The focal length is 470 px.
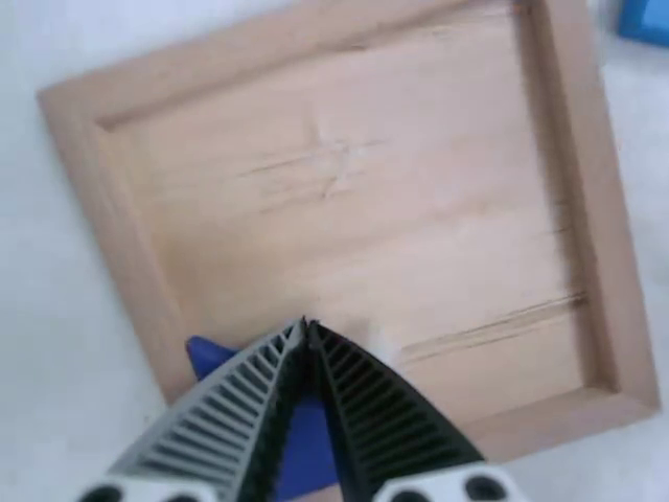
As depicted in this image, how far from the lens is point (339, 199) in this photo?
11.4 cm

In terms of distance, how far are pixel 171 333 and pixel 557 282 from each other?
3.89 inches

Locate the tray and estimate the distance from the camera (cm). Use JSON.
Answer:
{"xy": [114, 208], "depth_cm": 11.4}

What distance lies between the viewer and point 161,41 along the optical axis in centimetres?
10.7

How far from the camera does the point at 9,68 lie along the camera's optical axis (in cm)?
10.6

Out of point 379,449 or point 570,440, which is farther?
point 570,440

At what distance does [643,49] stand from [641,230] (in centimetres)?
4.3

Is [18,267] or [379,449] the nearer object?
[379,449]

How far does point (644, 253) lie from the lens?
12.0 cm

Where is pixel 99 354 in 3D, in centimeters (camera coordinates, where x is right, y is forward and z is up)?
(-6.0, 12.1, -2.6)

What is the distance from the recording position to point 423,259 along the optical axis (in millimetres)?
118

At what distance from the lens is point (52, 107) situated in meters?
0.108

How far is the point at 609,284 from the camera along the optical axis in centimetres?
12.1

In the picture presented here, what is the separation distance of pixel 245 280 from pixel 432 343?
51 millimetres

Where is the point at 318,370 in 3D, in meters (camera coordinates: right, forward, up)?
(-0.004, 0.112, -0.028)

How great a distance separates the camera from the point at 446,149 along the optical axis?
4.46 inches

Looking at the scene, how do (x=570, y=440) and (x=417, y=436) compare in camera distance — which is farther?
(x=570, y=440)

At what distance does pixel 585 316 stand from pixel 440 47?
0.252 ft
